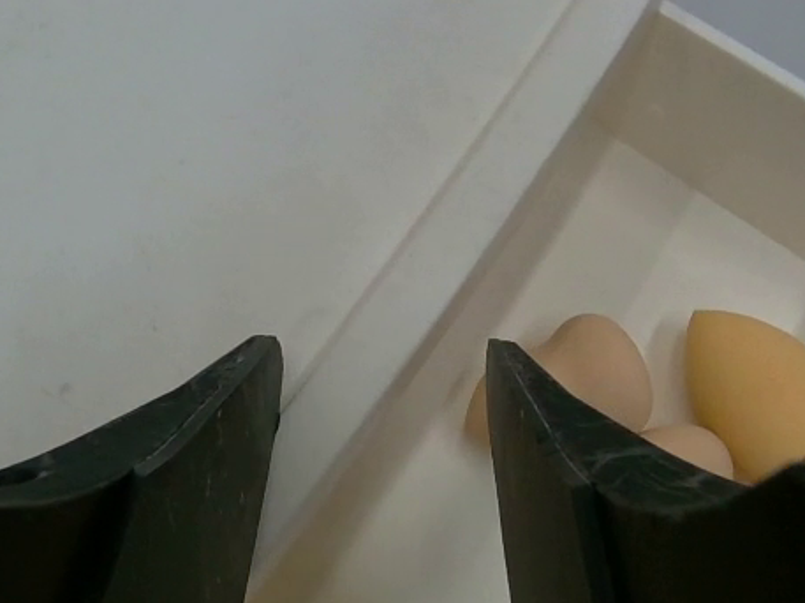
[request] Relative to where the hand is now, is the empty top tray at <208, 78> left or right?
[reply] left
[request] Looking down the gripper's axis, how far ahead of the tips is the empty top tray at <208, 78>?
[reply] 0.077m
